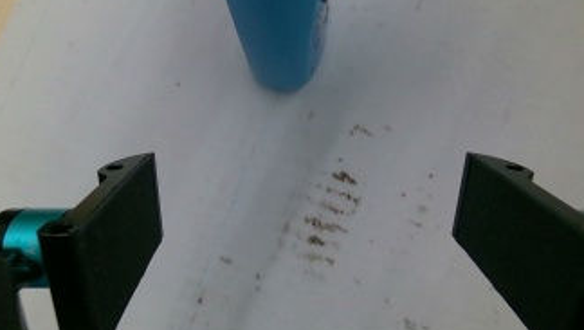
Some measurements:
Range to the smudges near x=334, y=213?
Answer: Its depth is about 25.8 cm.
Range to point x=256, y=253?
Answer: Its depth is about 25.7 cm.
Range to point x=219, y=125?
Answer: Its depth is about 26.4 cm.
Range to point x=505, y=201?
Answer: Its depth is about 8.8 cm.
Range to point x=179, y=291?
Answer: Its depth is about 25.5 cm.
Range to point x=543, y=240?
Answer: Its depth is about 7.7 cm.
